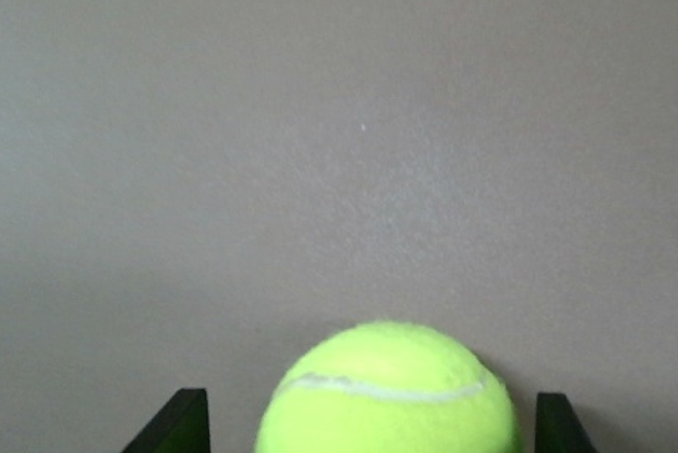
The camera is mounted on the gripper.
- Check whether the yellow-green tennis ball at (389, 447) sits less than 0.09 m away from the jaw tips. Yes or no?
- yes
